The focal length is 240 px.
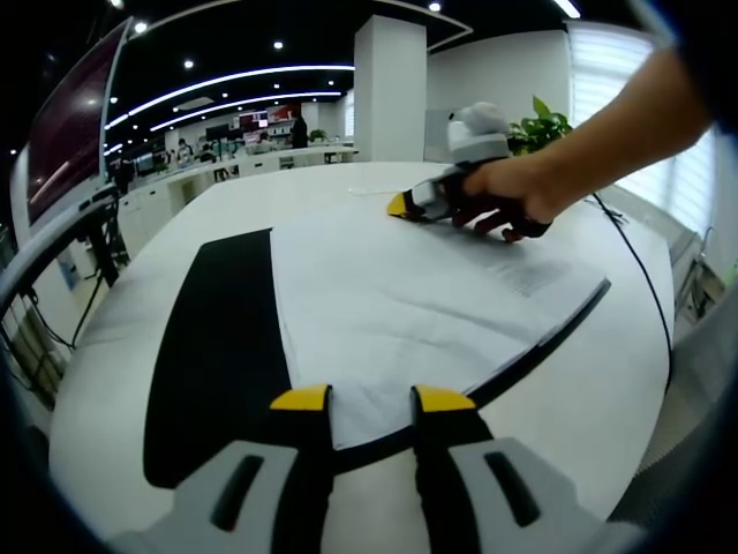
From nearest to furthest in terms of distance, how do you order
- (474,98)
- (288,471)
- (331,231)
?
(288,471) < (331,231) < (474,98)

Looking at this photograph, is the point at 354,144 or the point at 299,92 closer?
the point at 354,144

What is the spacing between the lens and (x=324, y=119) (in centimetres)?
591.9

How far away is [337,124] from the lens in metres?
6.125

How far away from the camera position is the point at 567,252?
0.256m

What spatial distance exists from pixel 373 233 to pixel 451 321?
0.160m

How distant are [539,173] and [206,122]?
7.788 metres

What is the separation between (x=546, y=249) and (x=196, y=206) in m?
0.766

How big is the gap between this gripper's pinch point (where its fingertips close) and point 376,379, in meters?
0.012

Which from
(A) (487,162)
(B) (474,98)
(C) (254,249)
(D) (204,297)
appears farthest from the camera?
(B) (474,98)

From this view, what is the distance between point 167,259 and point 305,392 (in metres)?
0.319

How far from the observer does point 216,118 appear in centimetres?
469.7

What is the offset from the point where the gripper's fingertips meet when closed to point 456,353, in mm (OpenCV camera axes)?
(49, -11, 22)

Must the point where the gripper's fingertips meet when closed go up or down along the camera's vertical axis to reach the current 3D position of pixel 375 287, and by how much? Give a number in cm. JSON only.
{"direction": "up", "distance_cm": 4.9}

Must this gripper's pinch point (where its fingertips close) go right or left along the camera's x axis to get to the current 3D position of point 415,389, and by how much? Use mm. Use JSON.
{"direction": "right", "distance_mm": 19}

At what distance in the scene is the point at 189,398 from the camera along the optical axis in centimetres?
10.5

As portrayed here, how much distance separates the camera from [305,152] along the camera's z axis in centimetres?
222.6

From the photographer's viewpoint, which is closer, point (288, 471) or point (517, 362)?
point (288, 471)

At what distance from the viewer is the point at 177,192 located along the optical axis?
5.909ft

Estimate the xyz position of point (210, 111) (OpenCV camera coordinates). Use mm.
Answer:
(-4381, -4499, 4358)

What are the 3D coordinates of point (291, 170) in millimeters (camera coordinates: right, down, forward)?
(-322, -427, 876)

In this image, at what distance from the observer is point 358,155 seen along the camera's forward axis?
2.843 m

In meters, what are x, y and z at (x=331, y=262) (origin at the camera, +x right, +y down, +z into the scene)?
(-0.039, -0.014, 0.236)

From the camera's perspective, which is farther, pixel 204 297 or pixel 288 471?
pixel 204 297

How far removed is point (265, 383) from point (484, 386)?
5.10 inches

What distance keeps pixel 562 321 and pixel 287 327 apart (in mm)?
214

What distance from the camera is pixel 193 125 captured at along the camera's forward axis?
4.450 meters
